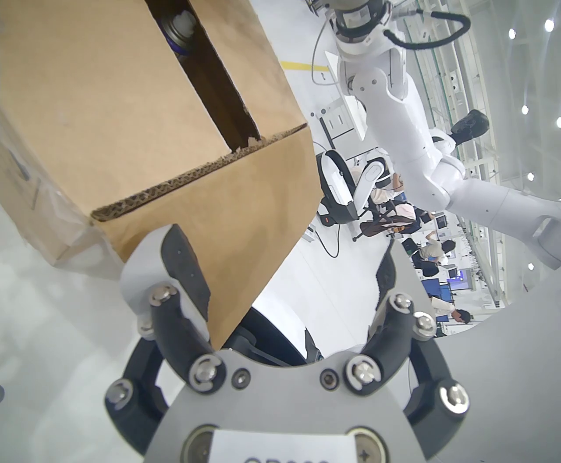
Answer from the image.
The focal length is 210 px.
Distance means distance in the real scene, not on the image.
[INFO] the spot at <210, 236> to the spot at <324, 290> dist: 1868 mm.
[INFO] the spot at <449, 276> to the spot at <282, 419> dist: 6927 mm.
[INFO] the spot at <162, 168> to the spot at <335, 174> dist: 1910 mm.
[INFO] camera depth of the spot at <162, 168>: 115 mm.
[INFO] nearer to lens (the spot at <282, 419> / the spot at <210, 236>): The spot at <282, 419>.
